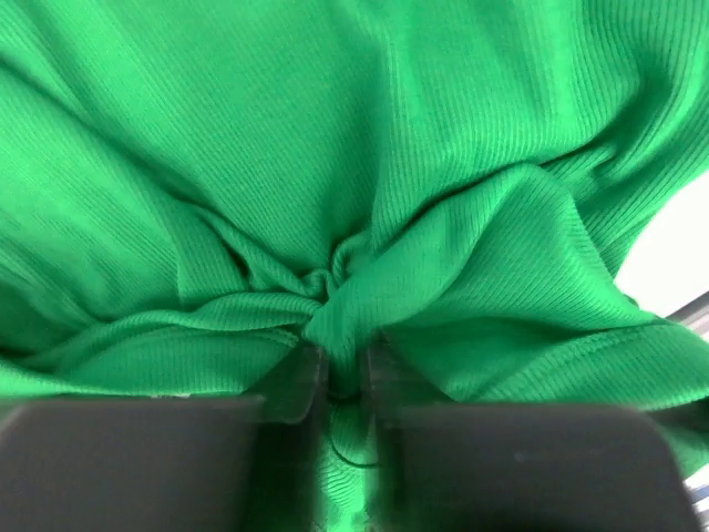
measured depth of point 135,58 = 0.109 m.
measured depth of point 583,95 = 0.109 m.
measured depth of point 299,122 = 0.118 m.
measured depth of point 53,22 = 0.106 m.
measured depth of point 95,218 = 0.122 m.
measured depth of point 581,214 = 0.124 m.
